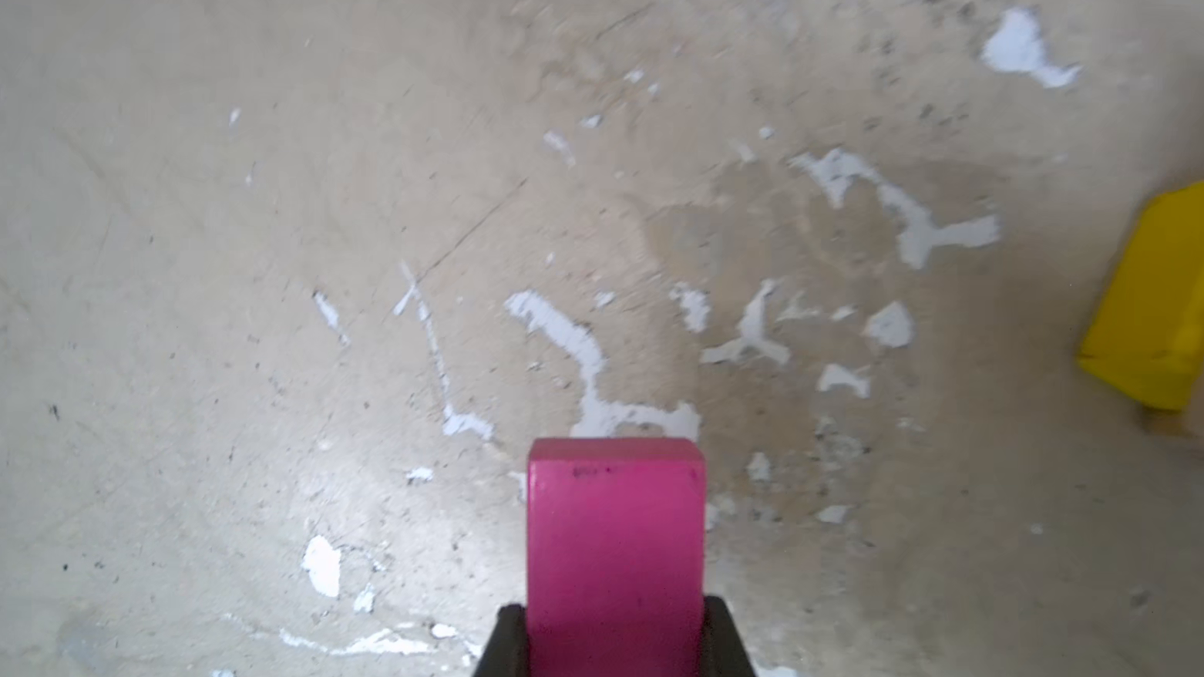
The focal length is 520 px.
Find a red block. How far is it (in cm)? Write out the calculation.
Pixel: (617, 495)
Edge pixels: (526, 621), (701, 623)
Apparent size = √((701 - 526)² + (623 - 621)²) = 175 px
True size ≈ 2.6 cm
Distance from the camera = focal length × true size / apparent size = 520 × 2.6 / 175 = 7.7 cm
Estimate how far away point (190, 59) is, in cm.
16.9
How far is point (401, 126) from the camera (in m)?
0.168
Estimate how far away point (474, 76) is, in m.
0.169
